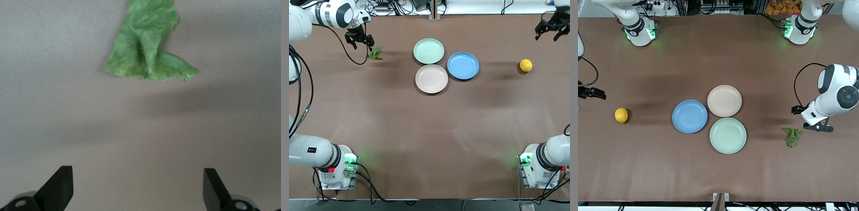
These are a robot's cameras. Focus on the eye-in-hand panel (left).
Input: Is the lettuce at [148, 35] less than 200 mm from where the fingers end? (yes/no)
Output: Yes
